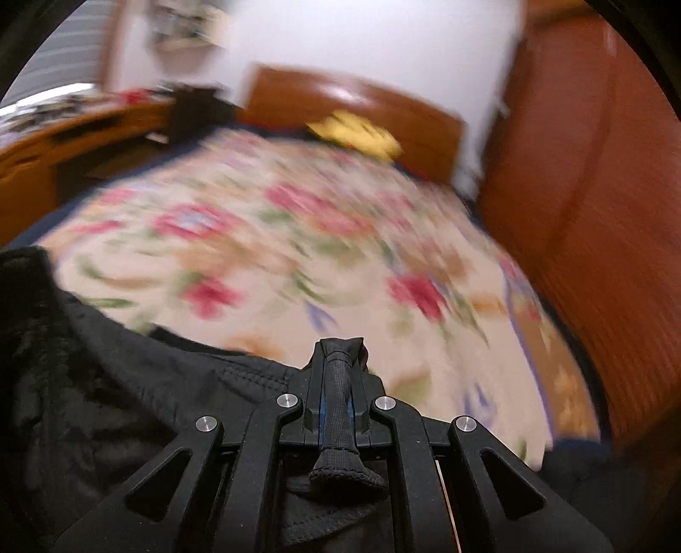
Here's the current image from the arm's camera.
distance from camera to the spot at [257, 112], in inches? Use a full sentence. The camera sees the spot at [257, 112] at a depth of 55.3 inches.
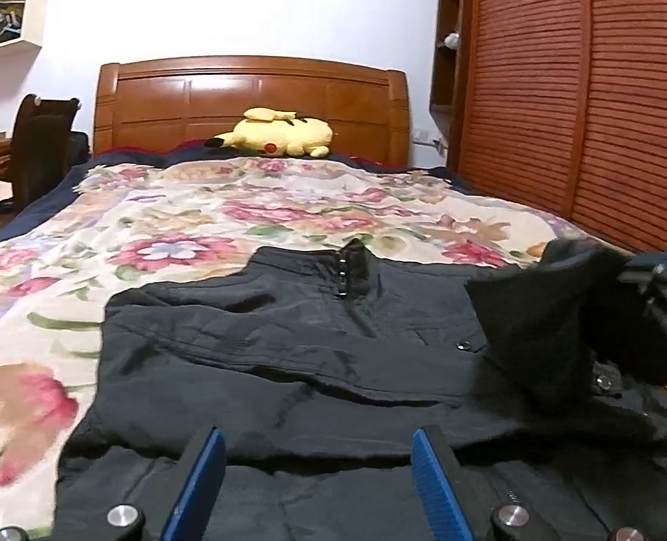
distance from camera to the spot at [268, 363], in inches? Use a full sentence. The camera sees the spot at [268, 363] at a depth of 12.2 inches.
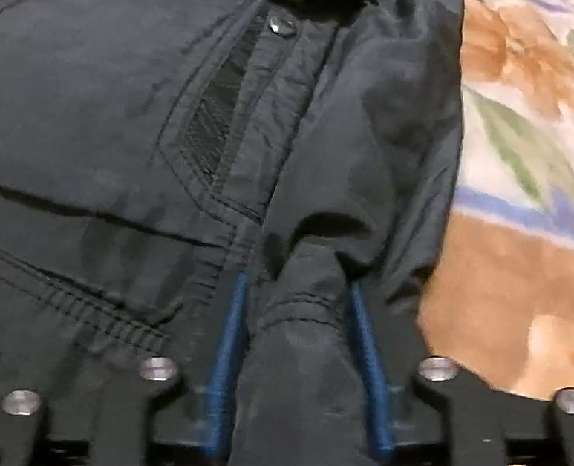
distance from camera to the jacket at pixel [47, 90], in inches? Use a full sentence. The camera sees the jacket at pixel [47, 90] at a depth of 5.7 inches.
